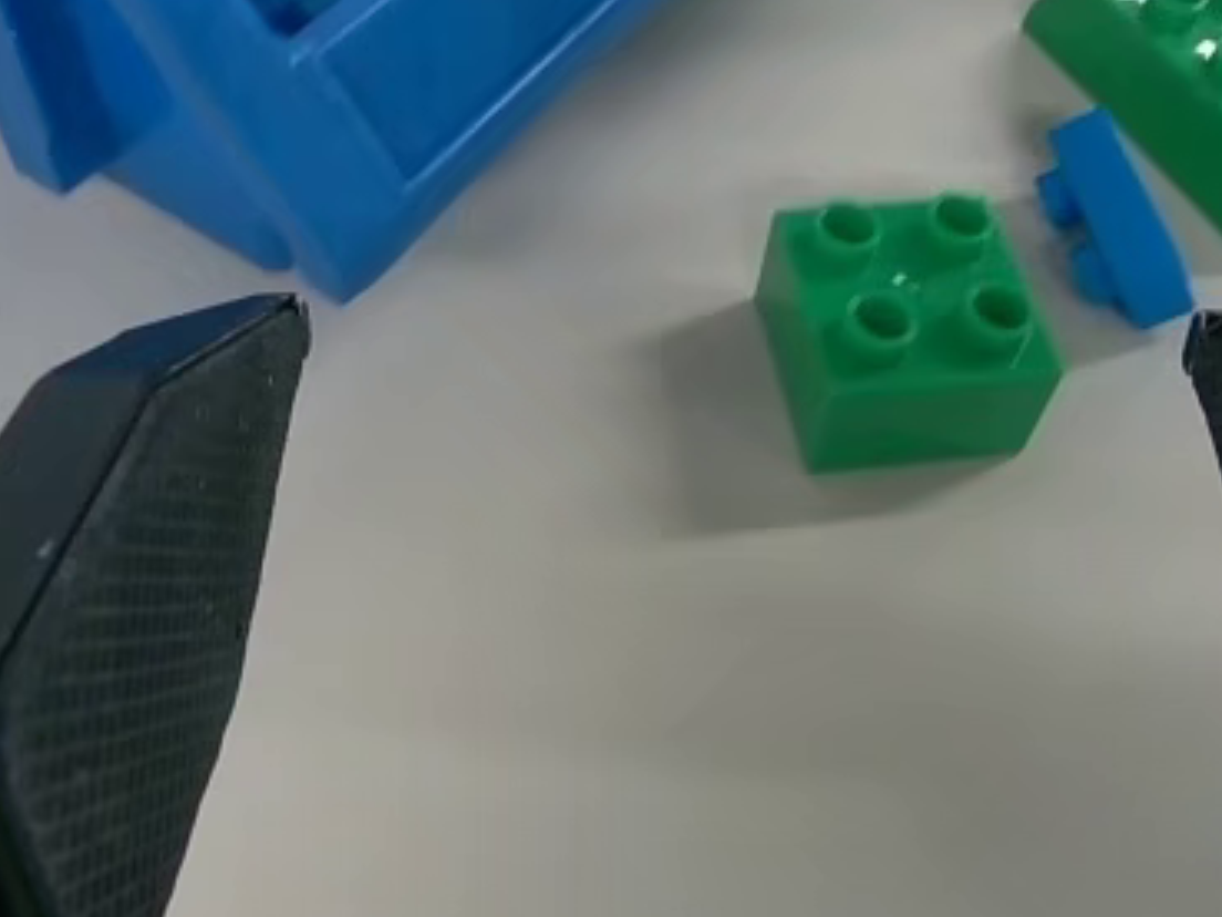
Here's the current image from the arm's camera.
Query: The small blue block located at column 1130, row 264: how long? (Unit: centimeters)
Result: 3 centimeters.
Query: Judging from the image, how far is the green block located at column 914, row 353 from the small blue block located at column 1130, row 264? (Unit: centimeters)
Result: 5 centimeters.
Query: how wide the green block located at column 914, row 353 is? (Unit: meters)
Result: 0.04 meters.
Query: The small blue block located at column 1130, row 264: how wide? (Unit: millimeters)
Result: 13 millimeters.
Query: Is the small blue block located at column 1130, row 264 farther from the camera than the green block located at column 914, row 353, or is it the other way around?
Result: The small blue block.
